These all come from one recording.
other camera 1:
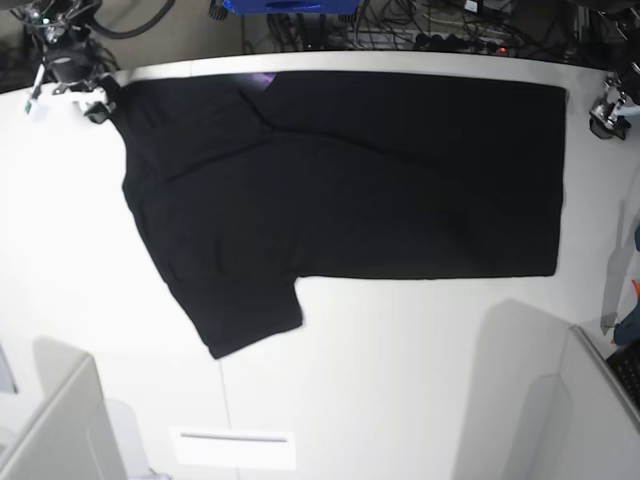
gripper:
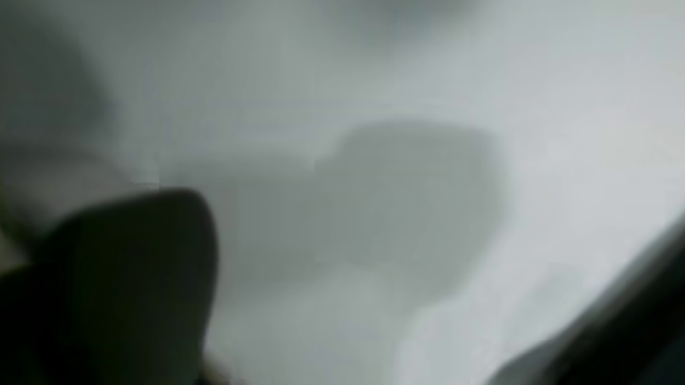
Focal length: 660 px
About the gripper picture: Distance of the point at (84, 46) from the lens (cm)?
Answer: About 15.7cm.
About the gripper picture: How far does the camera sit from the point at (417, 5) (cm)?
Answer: About 16.0cm.
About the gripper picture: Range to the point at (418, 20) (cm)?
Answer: About 16.1cm.
